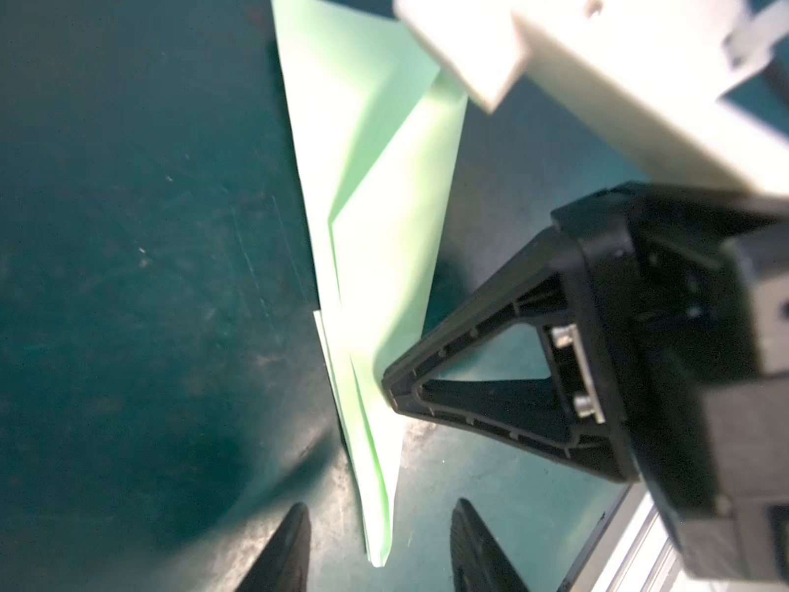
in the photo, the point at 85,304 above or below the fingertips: above
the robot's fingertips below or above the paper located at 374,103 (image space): below
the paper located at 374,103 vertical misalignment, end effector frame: 10 cm up
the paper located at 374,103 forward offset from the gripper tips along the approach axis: 9 cm
